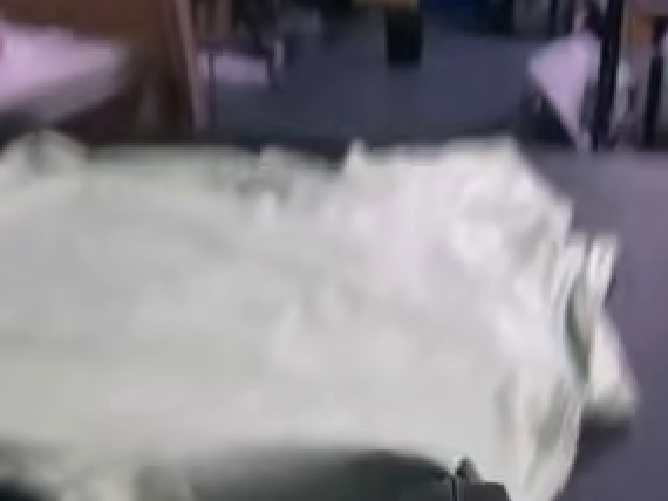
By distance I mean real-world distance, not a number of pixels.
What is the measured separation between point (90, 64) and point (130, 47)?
0.406 feet

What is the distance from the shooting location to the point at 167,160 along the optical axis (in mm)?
755

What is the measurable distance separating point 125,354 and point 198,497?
147mm

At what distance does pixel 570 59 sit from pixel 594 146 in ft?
3.54

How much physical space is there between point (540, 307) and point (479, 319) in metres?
0.04

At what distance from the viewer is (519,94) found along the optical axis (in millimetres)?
4528

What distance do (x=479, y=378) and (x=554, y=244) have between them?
0.588 feet

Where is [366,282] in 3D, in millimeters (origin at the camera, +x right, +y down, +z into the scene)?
(22, 21, 494)

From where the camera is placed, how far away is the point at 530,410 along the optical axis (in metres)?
0.35

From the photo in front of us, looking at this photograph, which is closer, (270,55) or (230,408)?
(230,408)

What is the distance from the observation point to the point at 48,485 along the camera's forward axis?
30.6 cm

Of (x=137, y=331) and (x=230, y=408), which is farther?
(x=137, y=331)

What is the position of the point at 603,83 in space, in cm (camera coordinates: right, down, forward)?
(84.5, -52.4, 238.1)

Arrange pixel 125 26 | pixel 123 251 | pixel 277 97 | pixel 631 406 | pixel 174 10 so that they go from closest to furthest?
pixel 631 406
pixel 123 251
pixel 174 10
pixel 125 26
pixel 277 97

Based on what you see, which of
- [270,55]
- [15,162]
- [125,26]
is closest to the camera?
[15,162]

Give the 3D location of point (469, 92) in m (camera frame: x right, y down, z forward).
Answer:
(0.815, -0.934, 4.604)

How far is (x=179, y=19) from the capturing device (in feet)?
4.22

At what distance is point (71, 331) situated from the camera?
1.465 ft

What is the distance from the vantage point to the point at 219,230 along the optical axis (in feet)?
1.89

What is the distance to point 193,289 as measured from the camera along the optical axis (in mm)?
490

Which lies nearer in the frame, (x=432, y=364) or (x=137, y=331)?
(x=432, y=364)

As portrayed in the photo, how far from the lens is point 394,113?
4.17 m

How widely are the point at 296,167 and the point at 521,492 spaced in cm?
45.9
